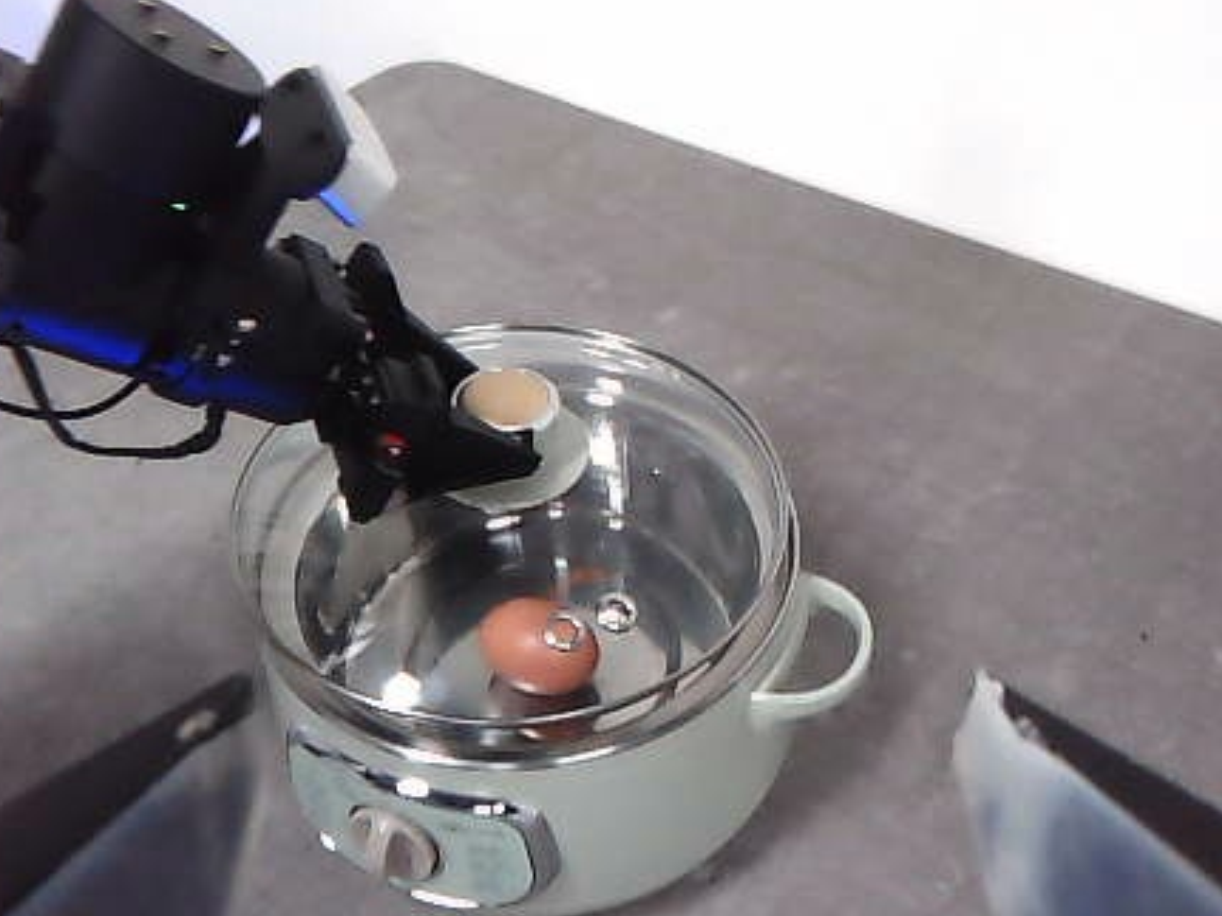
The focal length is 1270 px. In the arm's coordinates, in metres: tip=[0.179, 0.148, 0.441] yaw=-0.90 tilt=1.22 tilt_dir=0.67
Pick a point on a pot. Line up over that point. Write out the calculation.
Pot: at (619, 820)
Where the gripper would land: below the picture
Gap right in the picture ≈ 0.008 m
Gap up in the picture ≈ 0.200 m
Picture right, in the arm's axes = (cos(yaw), sin(yaw)) = (cos(-0.90), sin(-0.90)) = (0.622, -0.783)
Picture up, in the arm's axes = (-sin(yaw), cos(yaw)) = (0.783, 0.622)
Move = gap right * picture right + gap up * picture up = 0.008 * (0.622, -0.783) + 0.200 * (0.783, 0.622) = (0.162, 0.118) m
Goal = tip + move = (0.179, 0.148) + (0.162, 0.118) = (0.341, 0.266) m
Length of the move = sqrt(0.162^2 + 0.118^2) = 0.200 m
Lined up before moving (within 0.02 m)? 0.200 >= 0.02, so no
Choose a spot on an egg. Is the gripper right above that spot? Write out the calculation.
Egg: at (542, 642)
Where the gripper would land: below the picture
Gap right in the picture ≈ -0.026 m
Gap up in the picture ≈ 0.297 m
Picture right, in the arm's axes = (cos(yaw), sin(yaw)) = (cos(-0.90), sin(-0.90)) = (0.622, -0.783)
Picture up, in the arm's axes = (-sin(yaw), cos(yaw)) = (0.783, 0.622)
Move = gap right * picture right + gap up * picture up = -0.026 * (0.622, -0.783) + 0.297 * (0.783, 0.622) = (0.216, 0.205) m
Goal = tip + move = (0.179, 0.148) + (0.216, 0.205) = (0.395, 0.353) m
Length of the move = sqrt(0.216^2 + 0.205^2) = 0.298 m
Lined up (within 0.02 m)? 0.298 >= 0.02, so no
